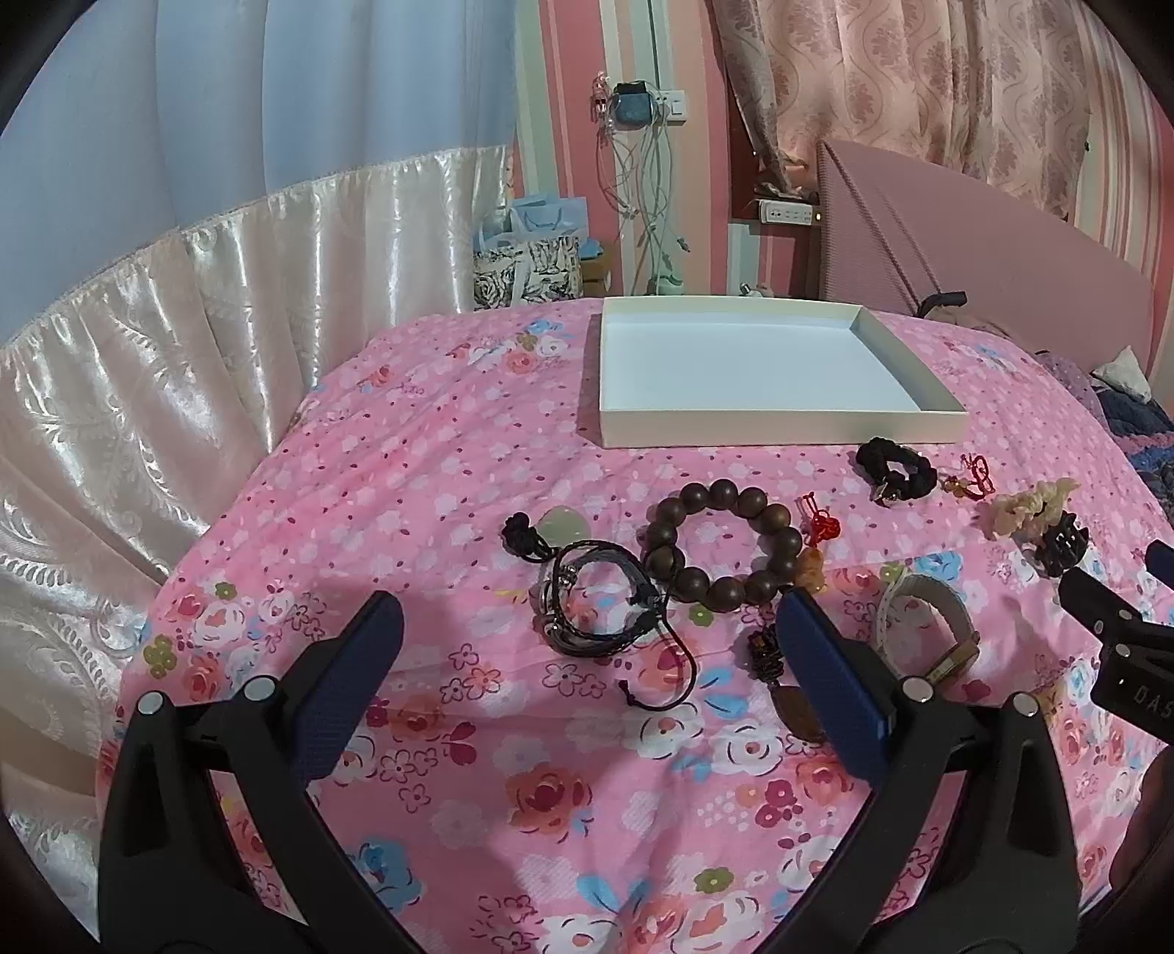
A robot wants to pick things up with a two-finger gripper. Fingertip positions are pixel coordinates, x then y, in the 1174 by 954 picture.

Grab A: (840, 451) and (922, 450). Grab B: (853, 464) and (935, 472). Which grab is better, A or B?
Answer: B

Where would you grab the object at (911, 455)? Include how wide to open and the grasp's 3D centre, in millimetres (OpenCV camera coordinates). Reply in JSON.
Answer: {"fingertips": [[859, 483], [941, 475]], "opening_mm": 87, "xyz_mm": [238, 7, 280]}

